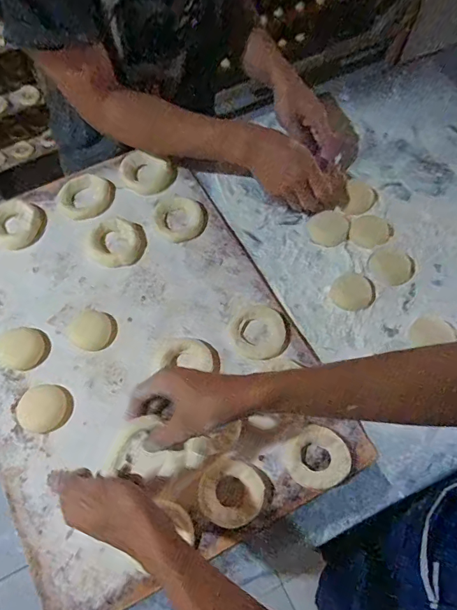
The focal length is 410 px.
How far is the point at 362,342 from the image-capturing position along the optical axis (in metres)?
0.582

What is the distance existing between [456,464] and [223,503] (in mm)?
290

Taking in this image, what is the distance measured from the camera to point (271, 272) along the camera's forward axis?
630 mm

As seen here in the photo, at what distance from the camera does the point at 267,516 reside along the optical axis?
476mm

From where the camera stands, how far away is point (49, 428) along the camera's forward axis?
0.509 m

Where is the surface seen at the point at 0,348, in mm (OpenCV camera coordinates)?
(-312, 61, 551)

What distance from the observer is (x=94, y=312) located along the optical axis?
57.7 cm

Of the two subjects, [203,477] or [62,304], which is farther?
[62,304]

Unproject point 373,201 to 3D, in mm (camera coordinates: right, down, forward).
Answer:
(228, -161, 687)

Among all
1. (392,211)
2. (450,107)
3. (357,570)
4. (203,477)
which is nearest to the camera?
(203,477)

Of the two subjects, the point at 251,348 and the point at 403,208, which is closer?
the point at 251,348

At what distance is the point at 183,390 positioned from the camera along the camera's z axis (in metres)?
0.389

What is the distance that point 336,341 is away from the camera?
58.3 cm

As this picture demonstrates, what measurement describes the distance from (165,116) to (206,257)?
203mm

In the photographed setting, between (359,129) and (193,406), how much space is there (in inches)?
23.94

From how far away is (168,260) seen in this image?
0.621 metres

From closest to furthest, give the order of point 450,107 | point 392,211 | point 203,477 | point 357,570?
point 203,477, point 357,570, point 392,211, point 450,107

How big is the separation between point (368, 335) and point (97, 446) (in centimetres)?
39.4

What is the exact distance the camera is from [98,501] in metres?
0.350

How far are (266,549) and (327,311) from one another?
0.323 meters

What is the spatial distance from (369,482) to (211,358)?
0.248 meters

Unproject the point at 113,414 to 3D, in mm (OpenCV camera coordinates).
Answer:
(-150, 142, 520)
